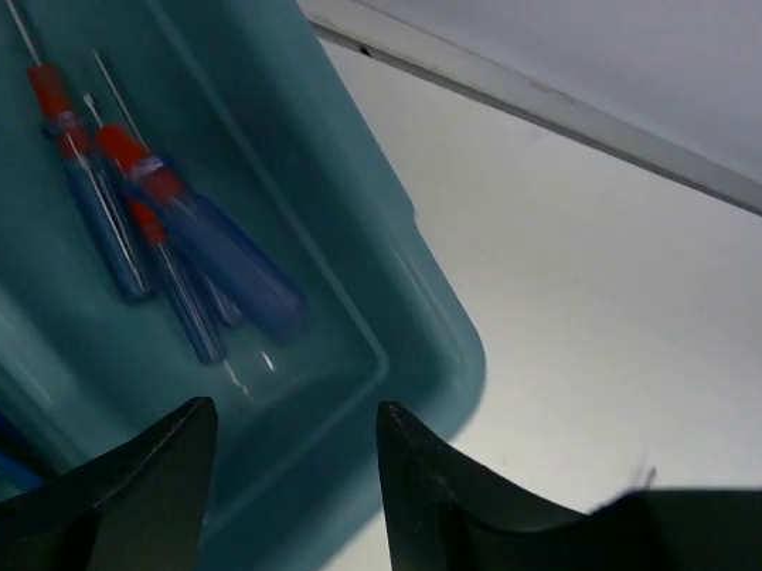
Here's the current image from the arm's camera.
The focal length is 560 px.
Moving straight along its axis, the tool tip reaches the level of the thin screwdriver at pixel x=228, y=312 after 8.9 cm.
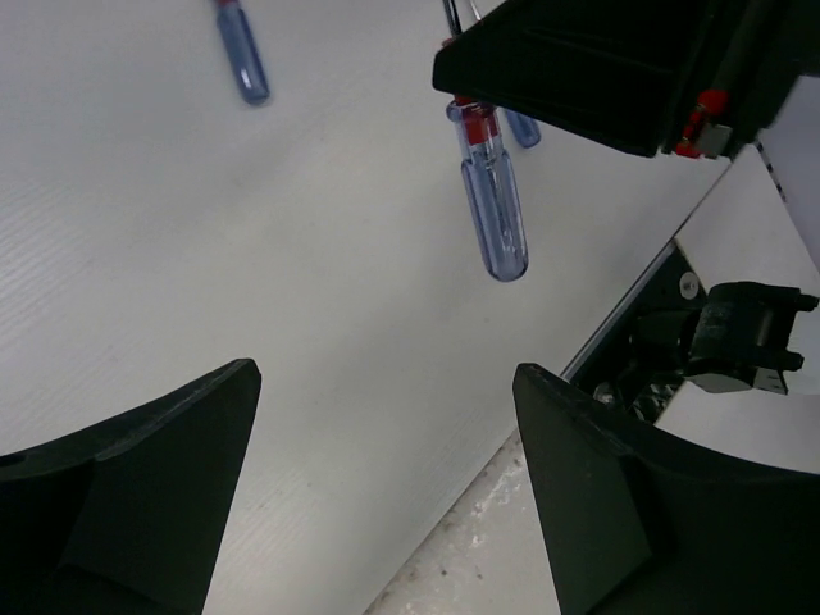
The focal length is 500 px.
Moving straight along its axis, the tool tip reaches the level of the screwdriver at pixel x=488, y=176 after 9.1 cm.
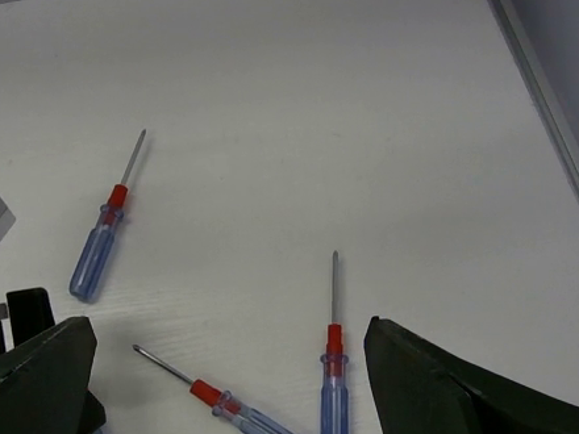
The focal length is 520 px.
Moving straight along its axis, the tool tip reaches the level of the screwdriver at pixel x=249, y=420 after 6.8 cm.
